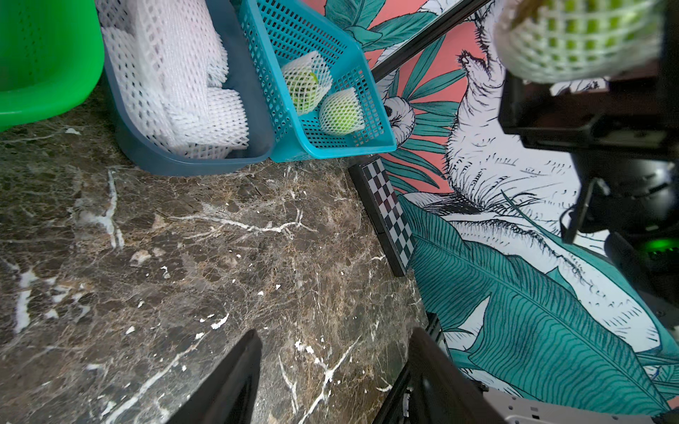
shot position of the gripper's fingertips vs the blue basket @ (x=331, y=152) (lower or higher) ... lower
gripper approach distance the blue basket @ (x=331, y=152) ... 26.9 centimeters
